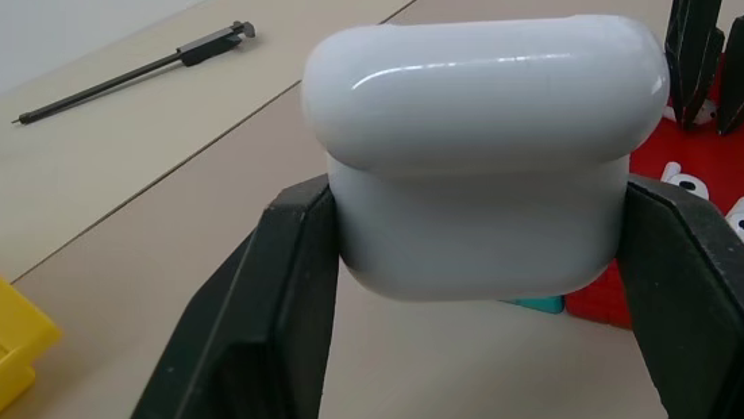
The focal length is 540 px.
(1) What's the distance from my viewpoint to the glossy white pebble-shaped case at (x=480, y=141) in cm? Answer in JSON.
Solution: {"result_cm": 7.3}
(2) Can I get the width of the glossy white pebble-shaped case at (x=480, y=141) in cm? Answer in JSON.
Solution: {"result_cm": 4.6}
